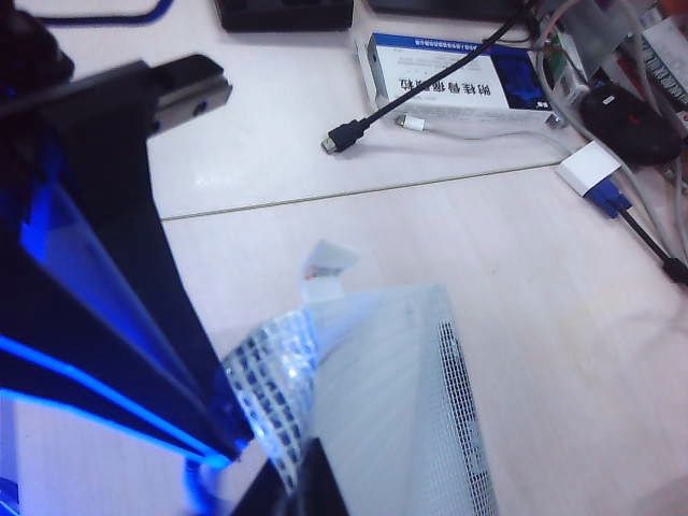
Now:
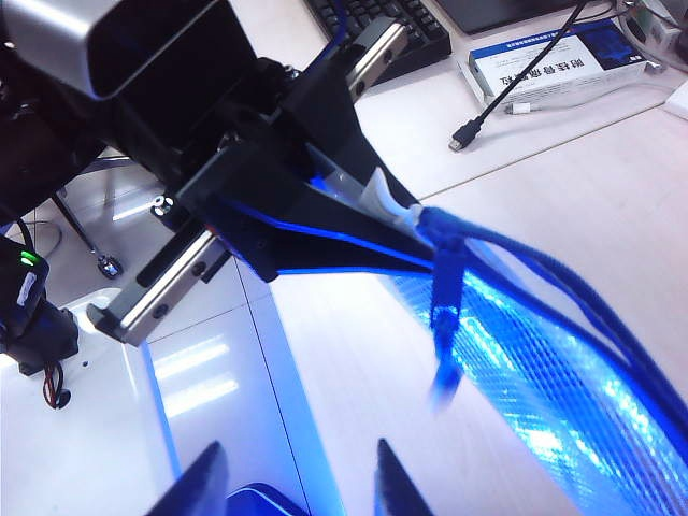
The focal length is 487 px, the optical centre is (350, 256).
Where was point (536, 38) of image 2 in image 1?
[449, 44]
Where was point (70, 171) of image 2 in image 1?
moved
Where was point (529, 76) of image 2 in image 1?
[431, 88]
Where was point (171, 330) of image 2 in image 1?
out of view
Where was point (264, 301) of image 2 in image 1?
hidden
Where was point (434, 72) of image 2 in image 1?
[326, 43]
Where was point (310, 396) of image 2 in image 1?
[25, 475]
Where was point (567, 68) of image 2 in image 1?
[472, 92]
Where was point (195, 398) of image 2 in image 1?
out of view
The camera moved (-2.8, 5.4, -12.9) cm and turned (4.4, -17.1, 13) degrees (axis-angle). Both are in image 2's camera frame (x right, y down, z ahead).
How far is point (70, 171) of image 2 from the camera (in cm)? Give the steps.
Same point in image 1: it moved, so can't triangulate
Depth ≈ 25.0 cm
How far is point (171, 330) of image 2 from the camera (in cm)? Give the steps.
Same point in image 1: out of view, so can't triangulate
Depth ≈ 140.5 cm
